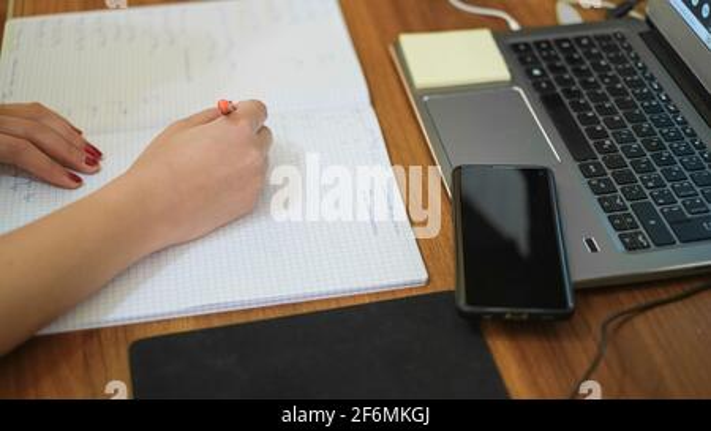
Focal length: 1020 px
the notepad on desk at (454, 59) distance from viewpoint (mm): 800
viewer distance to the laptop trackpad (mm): 749
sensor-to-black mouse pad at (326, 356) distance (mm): 622
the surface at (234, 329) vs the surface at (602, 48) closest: surface at (234, 329)
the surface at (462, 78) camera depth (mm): 783
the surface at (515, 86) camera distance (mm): 786
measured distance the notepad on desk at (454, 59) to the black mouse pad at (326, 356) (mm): 291
